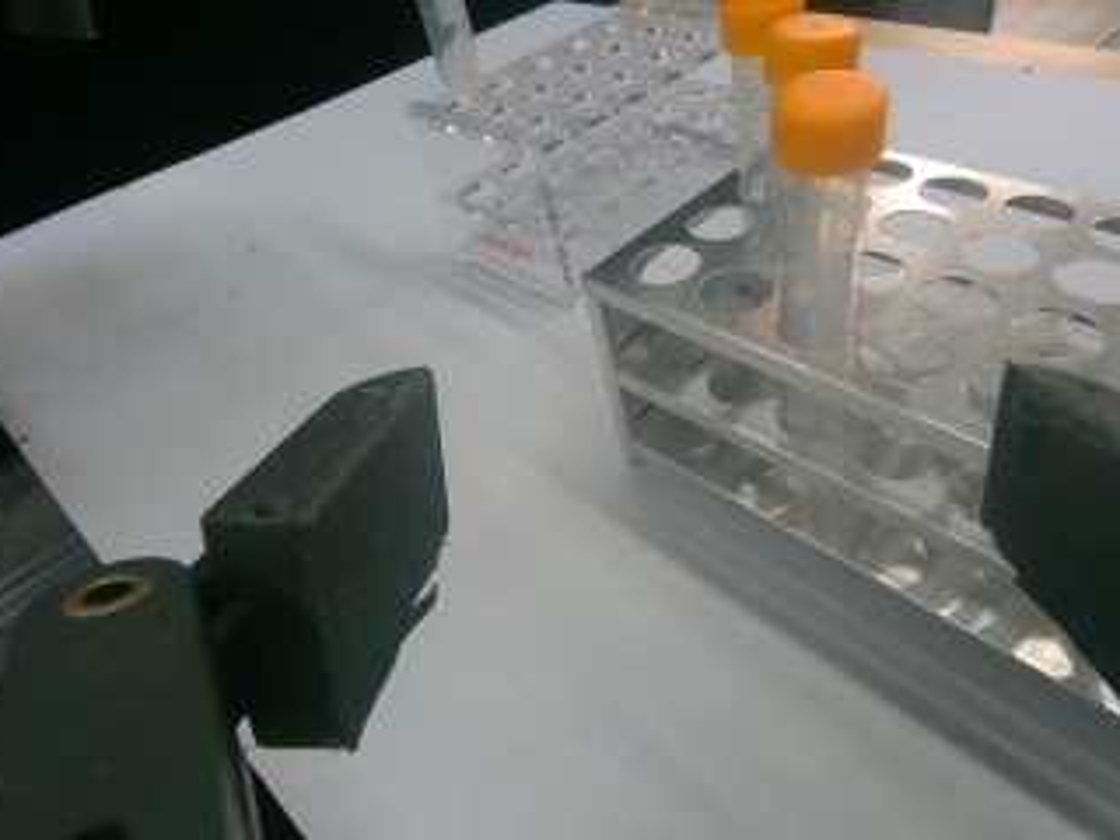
The side of the image the orange cap at <827, 113> must move toward to reach the perforated metal rack at <1013, 271> is the right.
the on-screen vertical direction for getting the perforated metal rack at <1013, 271> to the orange cap at <827, 113> is up
